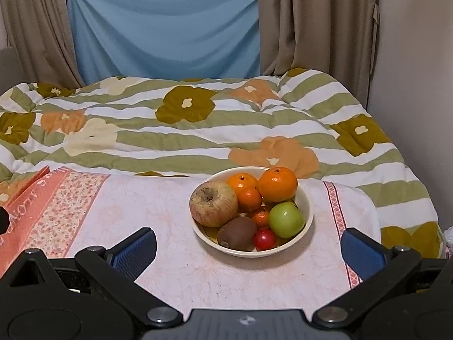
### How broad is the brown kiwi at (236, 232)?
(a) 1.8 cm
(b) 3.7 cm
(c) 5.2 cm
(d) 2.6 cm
c

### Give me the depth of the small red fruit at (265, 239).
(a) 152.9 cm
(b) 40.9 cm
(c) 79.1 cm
b

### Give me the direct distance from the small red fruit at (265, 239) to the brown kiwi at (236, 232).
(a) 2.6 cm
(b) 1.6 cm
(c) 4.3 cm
c

